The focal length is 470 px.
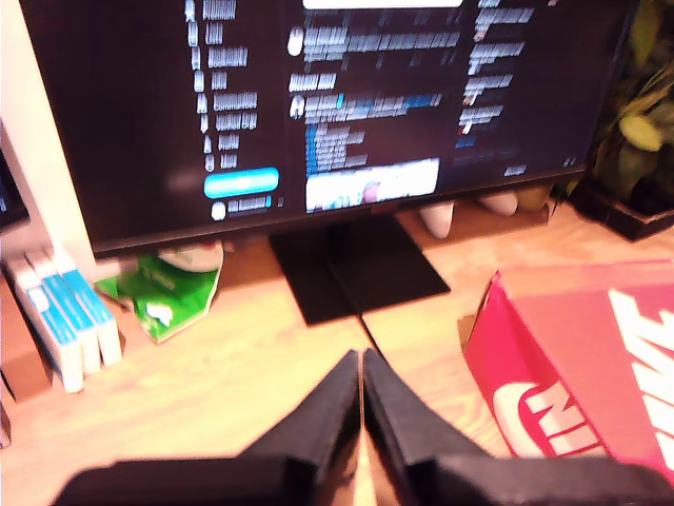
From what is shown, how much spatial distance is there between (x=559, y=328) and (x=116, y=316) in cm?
44.1

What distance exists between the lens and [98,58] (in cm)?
33.6

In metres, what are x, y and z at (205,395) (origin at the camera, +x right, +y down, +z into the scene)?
(-0.135, 0.126, 0.451)

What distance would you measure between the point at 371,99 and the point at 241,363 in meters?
0.285

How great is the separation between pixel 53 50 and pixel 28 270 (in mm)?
255

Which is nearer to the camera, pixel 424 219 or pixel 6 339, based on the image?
pixel 6 339

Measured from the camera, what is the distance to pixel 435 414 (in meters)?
0.094

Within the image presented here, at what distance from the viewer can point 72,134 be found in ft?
1.168

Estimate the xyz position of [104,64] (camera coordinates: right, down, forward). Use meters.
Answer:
(-0.173, -0.141, 0.340)

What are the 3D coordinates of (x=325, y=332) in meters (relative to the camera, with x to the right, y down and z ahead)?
(-0.025, 0.077, 0.522)

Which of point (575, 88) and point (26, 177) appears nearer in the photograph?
point (26, 177)

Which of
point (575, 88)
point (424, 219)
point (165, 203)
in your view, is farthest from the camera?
point (424, 219)

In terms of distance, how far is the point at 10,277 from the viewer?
0.494m

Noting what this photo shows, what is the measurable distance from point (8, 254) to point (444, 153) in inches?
18.29

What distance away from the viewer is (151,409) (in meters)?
0.436

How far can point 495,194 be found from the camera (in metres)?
0.559

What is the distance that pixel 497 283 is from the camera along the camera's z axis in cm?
43.2

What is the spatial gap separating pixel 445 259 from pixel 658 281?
0.245 metres

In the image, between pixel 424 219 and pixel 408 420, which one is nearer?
pixel 408 420

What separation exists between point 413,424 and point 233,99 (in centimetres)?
35.5

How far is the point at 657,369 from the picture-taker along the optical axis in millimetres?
370

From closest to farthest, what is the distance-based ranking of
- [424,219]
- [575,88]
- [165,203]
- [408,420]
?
[408,420]
[165,203]
[575,88]
[424,219]

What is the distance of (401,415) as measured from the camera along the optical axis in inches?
3.65
